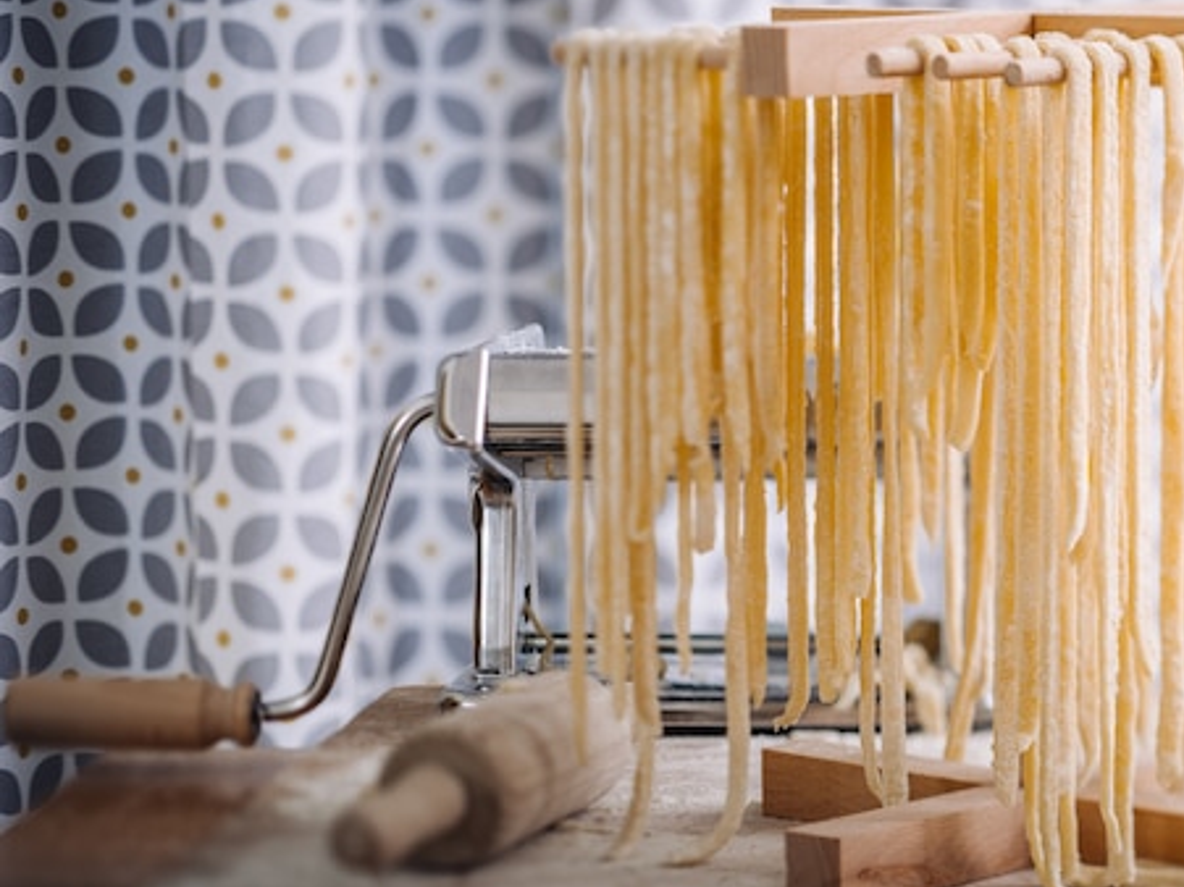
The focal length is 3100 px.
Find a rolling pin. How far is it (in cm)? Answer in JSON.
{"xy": [484, 778], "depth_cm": 96.2}
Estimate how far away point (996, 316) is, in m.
1.10
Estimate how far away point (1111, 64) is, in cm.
109.3
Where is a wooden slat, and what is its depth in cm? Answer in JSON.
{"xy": [956, 822], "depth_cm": 113.1}
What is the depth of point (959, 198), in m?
1.09
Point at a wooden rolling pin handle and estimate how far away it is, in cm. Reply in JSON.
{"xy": [400, 817], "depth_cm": 91.2}
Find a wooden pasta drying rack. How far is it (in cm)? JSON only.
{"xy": [962, 793], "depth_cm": 116.4}
